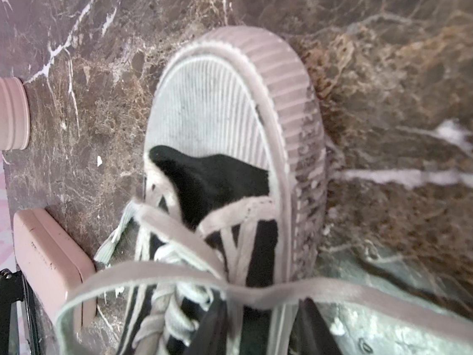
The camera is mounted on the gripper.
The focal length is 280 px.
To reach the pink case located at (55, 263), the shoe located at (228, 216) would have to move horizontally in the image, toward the left.
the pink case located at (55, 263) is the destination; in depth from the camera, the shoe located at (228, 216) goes farther
